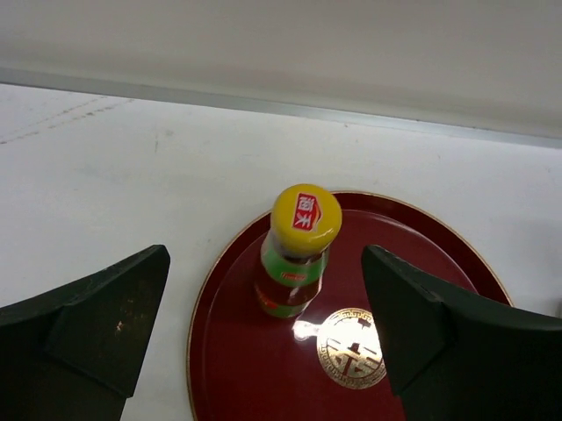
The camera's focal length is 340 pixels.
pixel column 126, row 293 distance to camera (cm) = 11.0
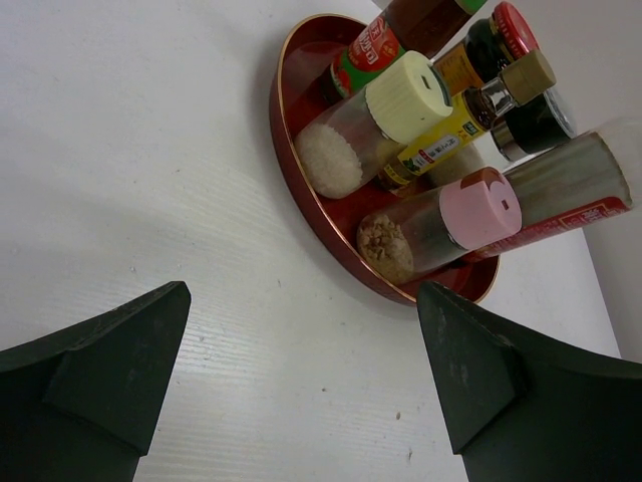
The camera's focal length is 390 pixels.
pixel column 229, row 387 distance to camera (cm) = 21.1
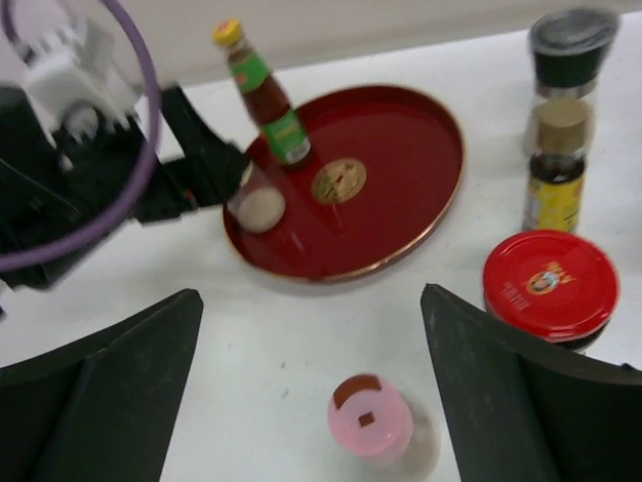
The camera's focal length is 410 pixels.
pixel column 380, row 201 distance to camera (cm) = 45.5
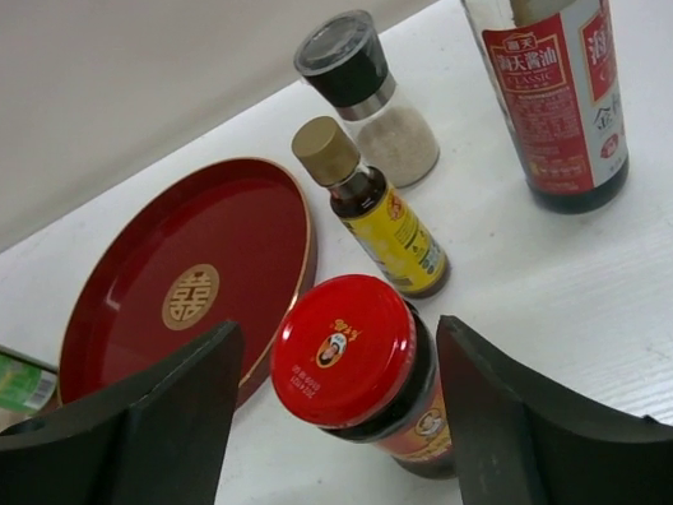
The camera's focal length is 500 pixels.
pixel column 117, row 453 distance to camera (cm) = 7.4
